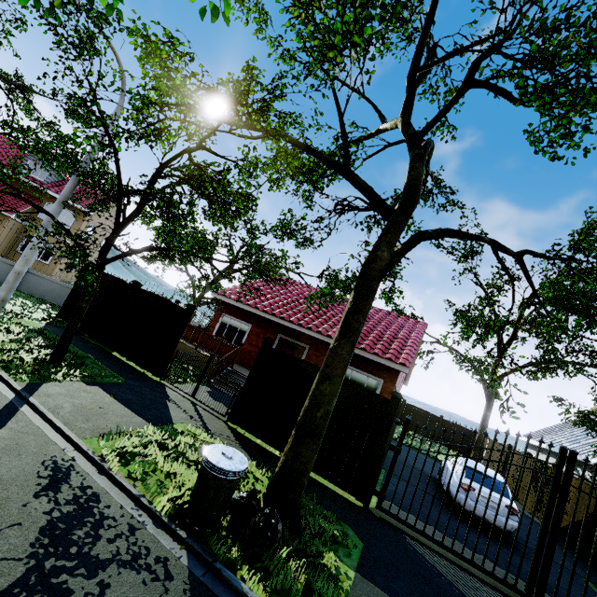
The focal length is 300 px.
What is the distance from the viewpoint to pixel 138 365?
10.1 metres

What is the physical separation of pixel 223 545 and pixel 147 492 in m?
1.29

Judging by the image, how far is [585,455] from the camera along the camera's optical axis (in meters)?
13.8

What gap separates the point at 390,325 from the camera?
1606cm

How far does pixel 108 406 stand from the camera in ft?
21.1

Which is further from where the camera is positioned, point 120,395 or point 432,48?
point 432,48

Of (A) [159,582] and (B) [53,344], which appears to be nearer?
(A) [159,582]

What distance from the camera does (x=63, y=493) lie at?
145 inches

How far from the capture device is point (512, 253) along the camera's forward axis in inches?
312

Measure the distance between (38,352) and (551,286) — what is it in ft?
51.1

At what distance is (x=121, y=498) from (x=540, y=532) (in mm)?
7523

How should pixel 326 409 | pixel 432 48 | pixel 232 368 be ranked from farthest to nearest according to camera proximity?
pixel 232 368
pixel 432 48
pixel 326 409

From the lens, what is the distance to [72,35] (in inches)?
210

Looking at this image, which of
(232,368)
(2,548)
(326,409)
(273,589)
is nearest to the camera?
(2,548)

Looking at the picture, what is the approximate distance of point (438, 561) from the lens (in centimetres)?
582

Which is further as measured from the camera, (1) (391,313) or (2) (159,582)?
(1) (391,313)

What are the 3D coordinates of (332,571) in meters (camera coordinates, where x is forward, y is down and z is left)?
(4.30, 3.93, -0.49)

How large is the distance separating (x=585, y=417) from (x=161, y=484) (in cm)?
1213

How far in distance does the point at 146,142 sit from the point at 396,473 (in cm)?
1253

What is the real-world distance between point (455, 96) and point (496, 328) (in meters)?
6.20

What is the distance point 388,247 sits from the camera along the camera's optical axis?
597cm

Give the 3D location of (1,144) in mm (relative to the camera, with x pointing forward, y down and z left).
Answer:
(24750, -12800, 24634)

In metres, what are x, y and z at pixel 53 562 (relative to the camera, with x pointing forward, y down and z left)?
(2.83, 2.50, 2.32)
